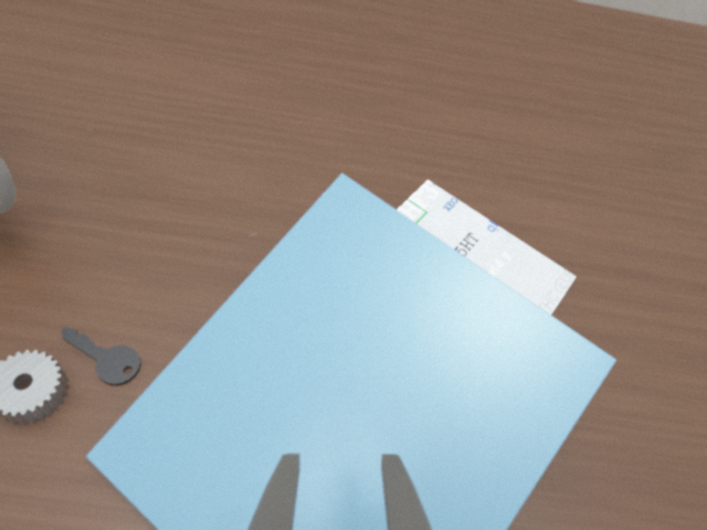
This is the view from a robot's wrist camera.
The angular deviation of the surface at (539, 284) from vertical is 90°.
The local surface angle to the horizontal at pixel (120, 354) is 0°.
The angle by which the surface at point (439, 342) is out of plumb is 73°.
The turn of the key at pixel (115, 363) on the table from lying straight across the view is 21°.
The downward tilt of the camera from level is 55°.
